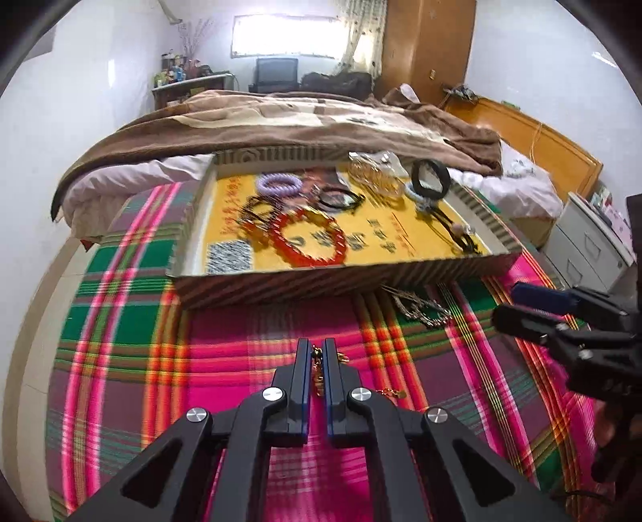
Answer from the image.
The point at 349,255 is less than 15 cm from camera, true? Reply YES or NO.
NO.
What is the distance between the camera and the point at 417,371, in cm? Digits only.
14.4
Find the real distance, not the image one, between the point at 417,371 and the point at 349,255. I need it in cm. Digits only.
10.8
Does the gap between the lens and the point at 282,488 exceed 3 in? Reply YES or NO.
YES.
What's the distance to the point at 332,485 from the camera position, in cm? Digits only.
9.4
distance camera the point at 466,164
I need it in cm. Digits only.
70.5
